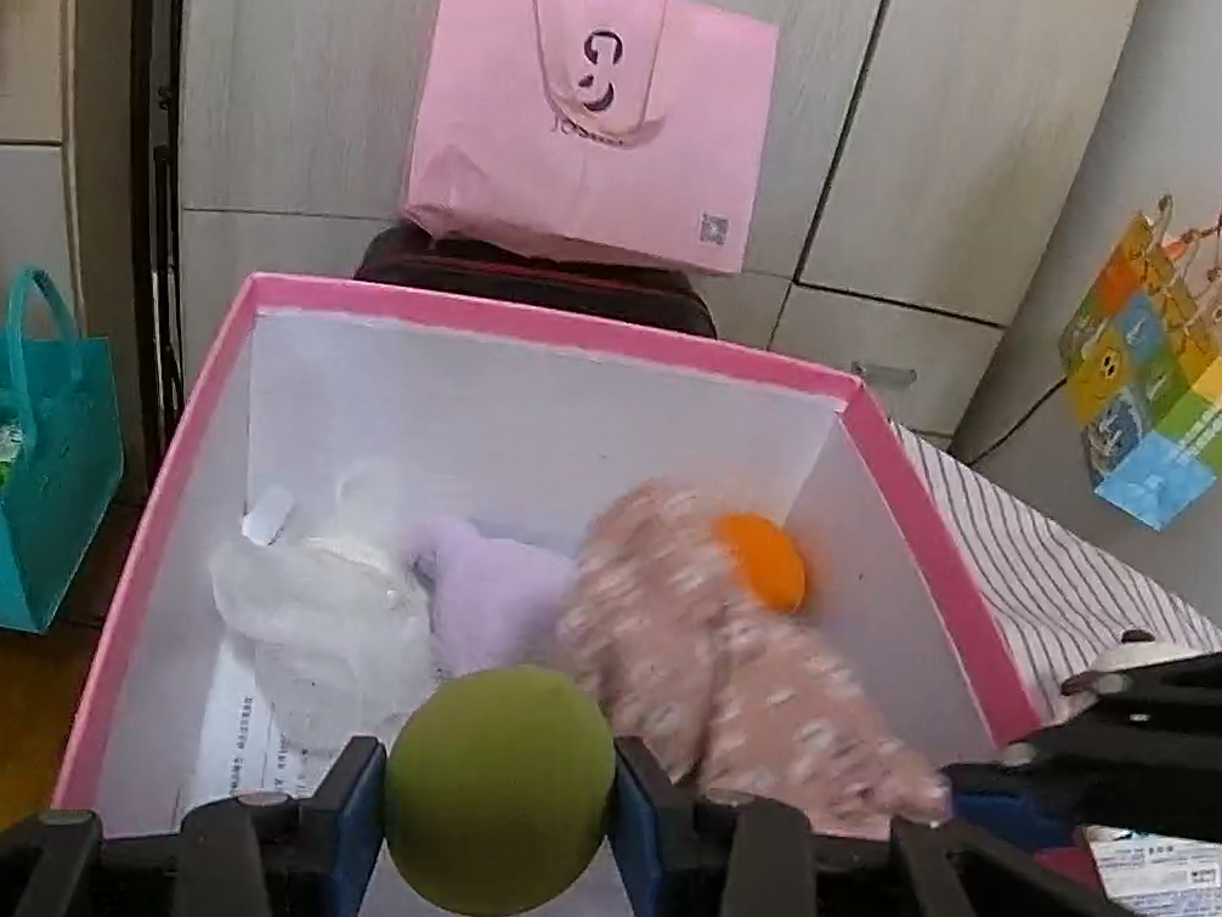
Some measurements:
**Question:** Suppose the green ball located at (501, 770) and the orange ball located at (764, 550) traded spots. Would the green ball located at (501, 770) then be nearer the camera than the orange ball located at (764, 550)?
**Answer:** No.

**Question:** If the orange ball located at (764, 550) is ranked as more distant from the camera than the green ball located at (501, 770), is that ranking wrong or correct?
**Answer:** Correct.

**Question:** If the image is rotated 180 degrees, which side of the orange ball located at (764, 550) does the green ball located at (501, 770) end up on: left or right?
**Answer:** Right.

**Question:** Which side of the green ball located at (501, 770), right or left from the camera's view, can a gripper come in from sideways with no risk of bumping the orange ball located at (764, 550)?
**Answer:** Left.

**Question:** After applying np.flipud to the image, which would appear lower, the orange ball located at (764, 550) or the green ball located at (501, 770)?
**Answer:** The orange ball.

